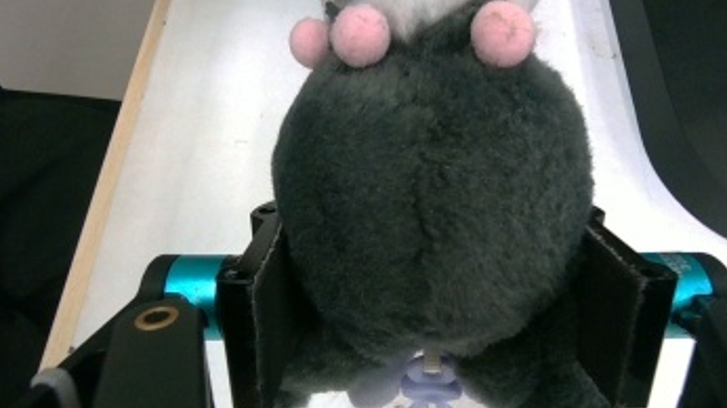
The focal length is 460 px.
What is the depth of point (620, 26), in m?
0.306
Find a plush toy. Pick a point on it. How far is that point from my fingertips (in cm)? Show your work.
Where the fingertips would meet: at (410, 238), depth ≈ 11.2 cm
Plush toy: at (431, 158), depth ≈ 7.3 cm
Ahead = object depth - fingertip depth = 7.3 - 11.2 = -3.9 cm
Right of the fingertips ≈ 0.0 cm
Down from the fingertips ≈ -1.5 cm
Distance = √(ahead² + right² + down²) = √((-3.9)² + 0.0² + (-1.5)²) = 4.2 cm
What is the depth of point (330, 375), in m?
0.088
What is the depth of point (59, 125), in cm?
42.0
